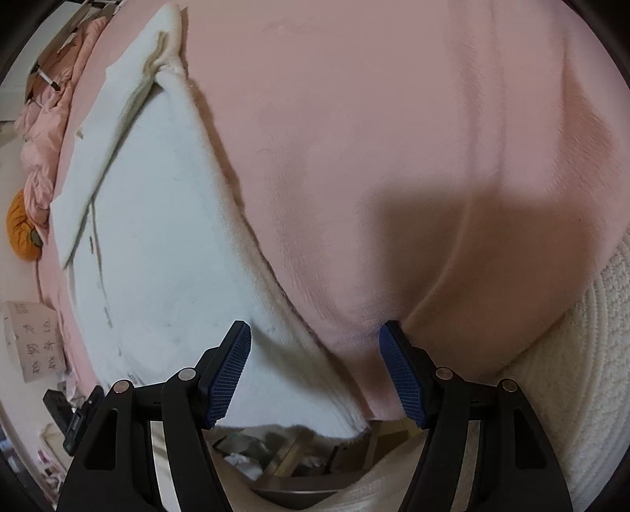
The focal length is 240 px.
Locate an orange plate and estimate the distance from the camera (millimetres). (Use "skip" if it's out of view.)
skip

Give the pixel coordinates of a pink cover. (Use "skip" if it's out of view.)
(393, 157)

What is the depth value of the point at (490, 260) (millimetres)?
80

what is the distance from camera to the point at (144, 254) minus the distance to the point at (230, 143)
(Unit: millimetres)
41

